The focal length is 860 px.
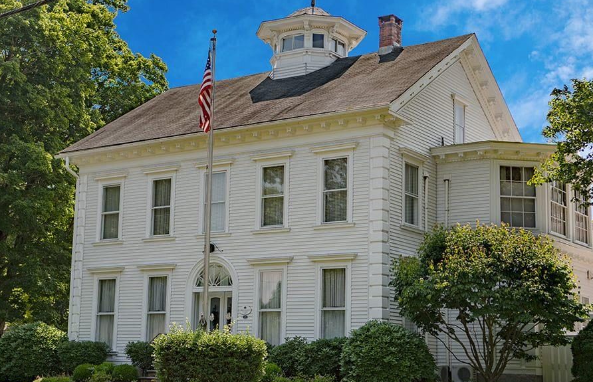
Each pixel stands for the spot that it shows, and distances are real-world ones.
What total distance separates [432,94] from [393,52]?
3289mm

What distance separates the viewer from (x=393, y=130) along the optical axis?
2417cm

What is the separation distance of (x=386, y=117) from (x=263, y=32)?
10140 mm

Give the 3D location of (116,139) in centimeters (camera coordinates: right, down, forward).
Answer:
(-627, -180, 2983)

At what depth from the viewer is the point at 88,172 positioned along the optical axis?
1185 inches

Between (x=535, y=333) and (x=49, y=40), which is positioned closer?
(x=535, y=333)

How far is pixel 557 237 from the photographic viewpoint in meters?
25.8

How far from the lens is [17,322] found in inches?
1373

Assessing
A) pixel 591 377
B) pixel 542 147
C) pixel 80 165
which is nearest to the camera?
pixel 591 377

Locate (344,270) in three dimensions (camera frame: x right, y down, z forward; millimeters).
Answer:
(1321, 2199, 23972)

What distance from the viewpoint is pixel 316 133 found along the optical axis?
81.6ft

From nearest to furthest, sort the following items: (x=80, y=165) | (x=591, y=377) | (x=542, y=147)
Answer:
1. (x=591, y=377)
2. (x=542, y=147)
3. (x=80, y=165)

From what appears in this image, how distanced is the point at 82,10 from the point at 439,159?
1861cm

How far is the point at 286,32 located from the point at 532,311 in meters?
15.1

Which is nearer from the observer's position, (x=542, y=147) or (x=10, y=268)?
(x=542, y=147)

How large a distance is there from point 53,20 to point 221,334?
19979 mm

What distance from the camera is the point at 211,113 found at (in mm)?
22568

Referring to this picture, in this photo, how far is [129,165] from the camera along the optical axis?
28998mm

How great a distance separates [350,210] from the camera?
23.9 m

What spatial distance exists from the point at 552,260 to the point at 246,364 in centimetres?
826

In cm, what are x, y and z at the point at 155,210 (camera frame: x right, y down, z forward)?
(-465, 63, 2827)

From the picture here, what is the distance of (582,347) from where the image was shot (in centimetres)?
2117
